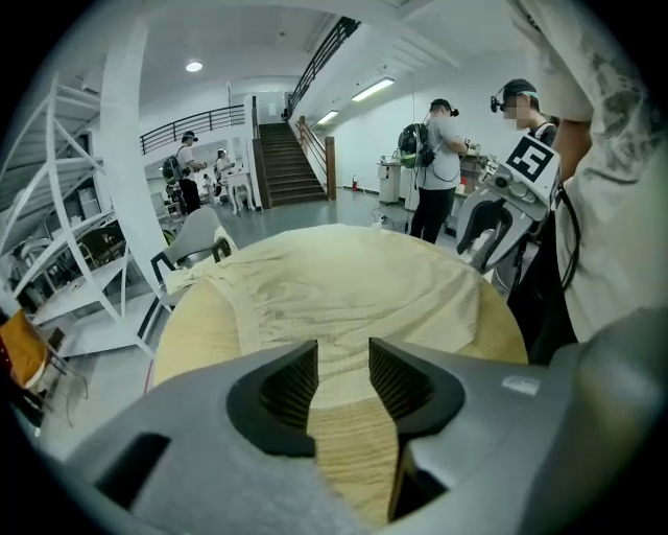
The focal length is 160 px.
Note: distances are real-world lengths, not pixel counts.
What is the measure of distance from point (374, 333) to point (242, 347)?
0.465 feet

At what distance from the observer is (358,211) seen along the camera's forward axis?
101.12 inches

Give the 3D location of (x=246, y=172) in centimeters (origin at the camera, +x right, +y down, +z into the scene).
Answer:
(-176.3, -171.8, 250.0)

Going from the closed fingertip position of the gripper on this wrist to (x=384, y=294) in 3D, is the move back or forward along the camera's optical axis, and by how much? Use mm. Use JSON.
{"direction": "forward", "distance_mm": 96}

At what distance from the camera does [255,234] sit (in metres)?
1.911

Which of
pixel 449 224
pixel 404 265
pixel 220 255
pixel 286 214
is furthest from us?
pixel 286 214

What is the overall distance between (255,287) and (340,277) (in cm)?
13.7

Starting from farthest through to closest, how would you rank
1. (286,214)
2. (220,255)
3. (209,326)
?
(286,214) > (220,255) > (209,326)

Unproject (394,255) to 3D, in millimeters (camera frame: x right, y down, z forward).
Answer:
(108, -15, 304)

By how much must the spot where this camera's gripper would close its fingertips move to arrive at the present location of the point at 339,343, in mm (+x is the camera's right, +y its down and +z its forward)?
(-8, 26, 36)

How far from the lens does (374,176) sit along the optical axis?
372.5cm

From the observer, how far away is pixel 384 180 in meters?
2.810

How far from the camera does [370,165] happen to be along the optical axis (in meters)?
3.714

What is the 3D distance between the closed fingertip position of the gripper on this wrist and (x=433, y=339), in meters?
0.105

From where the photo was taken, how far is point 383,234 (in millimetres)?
415

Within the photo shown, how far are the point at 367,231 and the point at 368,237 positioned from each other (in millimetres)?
50

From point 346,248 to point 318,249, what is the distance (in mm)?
60

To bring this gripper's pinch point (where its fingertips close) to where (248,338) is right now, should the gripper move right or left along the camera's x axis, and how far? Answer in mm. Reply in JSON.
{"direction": "left", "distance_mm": 110}

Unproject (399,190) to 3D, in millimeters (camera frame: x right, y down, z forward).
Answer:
(1219, -1487, 2951)

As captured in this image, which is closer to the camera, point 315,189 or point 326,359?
point 326,359

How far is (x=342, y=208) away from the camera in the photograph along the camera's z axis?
275.3 cm

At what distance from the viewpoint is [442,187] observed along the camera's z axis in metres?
0.895

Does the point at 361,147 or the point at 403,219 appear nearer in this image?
the point at 403,219

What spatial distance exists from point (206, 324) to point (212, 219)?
0.966 m

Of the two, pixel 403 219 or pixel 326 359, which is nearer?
pixel 326 359

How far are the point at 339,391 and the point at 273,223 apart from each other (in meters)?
2.436

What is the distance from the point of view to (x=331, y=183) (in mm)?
3200
